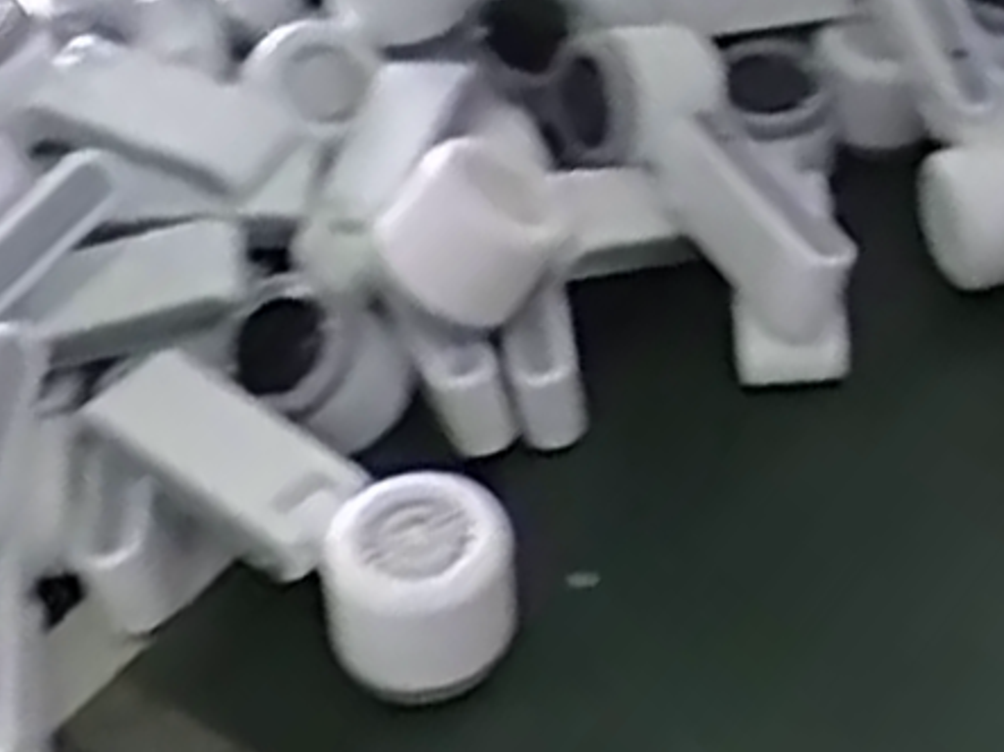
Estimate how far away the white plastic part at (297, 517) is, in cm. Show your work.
Endpoints: (149, 353), (488, 673)
Physical span ≈ 16.2 cm
Apparent span = √((488 - 149)² + (673 - 353)²) = 466 px
Focal length ≈ 1740 px
Depth = focal length × physical span / apparent span = 1740 × 16.2 / 466 = 60.5 cm
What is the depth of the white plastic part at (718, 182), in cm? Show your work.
Endpoints: (586, 33), (845, 374)
Physical span ≈ 17.1 cm
Apparent span = √((845 - 586)² + (374 - 33)²) = 428 px
Depth = focal length × physical span / apparent span = 1740 × 17.1 / 428 = 69.5 cm
